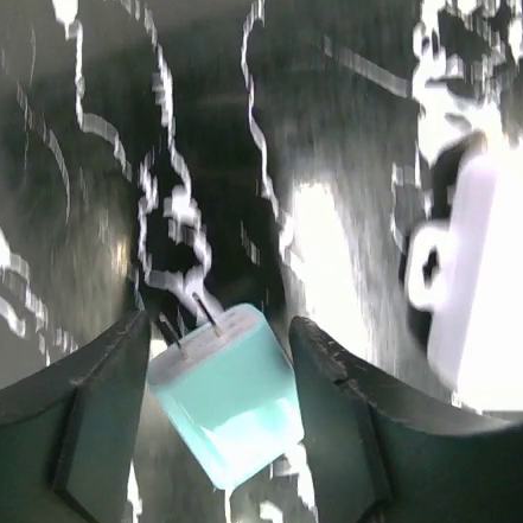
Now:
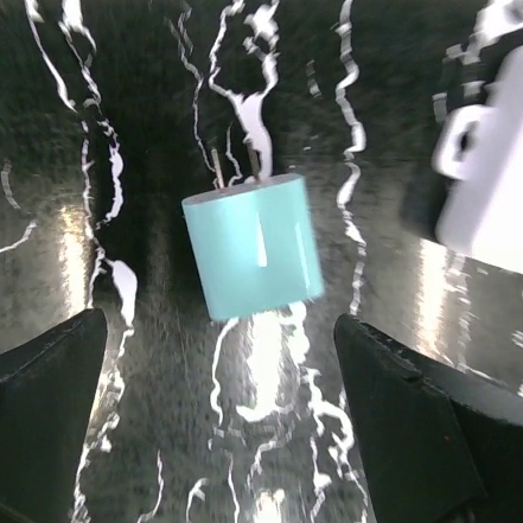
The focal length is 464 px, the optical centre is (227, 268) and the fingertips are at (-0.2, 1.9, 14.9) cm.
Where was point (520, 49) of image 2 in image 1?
[467, 164]
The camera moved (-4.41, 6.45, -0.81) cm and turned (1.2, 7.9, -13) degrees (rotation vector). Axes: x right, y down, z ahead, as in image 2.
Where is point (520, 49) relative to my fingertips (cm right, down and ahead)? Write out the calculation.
Same point in image 1: (467, 164)
Lens distortion: small
With the camera's turn undone = (467, 164) rotated by (-1.2, -7.9, 13) degrees = (405, 226)
Disparity in y = 226 - 49 = 177 px
Pixels from centre = 226 - 268 = -42 px
Depth = (focal length * move down - pixels from centre * move ahead) / disparity = (464 * 6.45 - (-42) * (-0.81)) / 177 = (2992.8 - 34.02) / 177 = 2958.78 / 177 = 16.7 cm
Right of the camera: about 10.7 cm
Down from the camera: about -8.0 cm
From the fingertips = (right, down, depth) - fingertips = (10.7, -8.0, 16.7) - (-0.2, 1.9, 14.9) = (10.9, -9.9, 1.8) cm
Between the fingers? no
